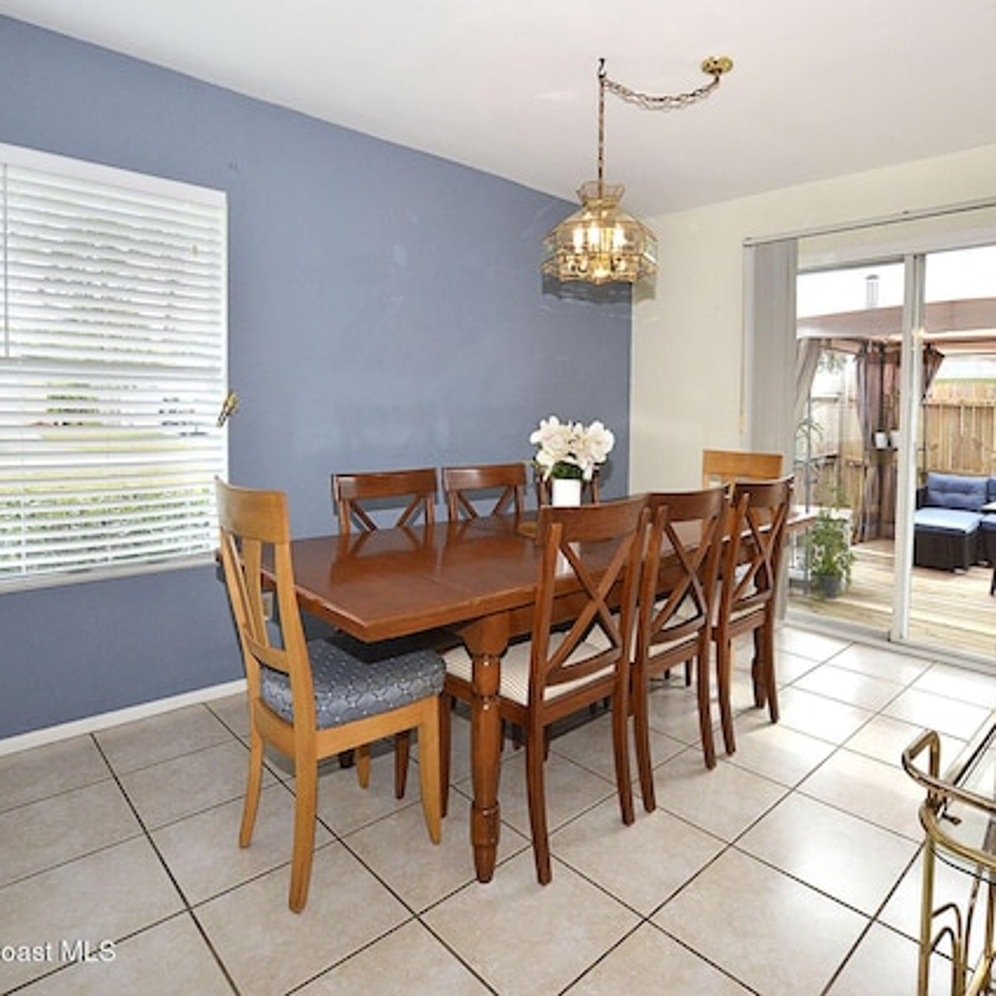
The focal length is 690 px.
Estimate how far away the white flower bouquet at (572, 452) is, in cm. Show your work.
Opposite edges: (529, 441), (615, 441)
Physical span ≈ 33.0 cm
Span in the image = 615 - 529 = 86 px
Depth = focal length · physical span / span in the image = 690 · 33.0 / 86 = 264.8 cm
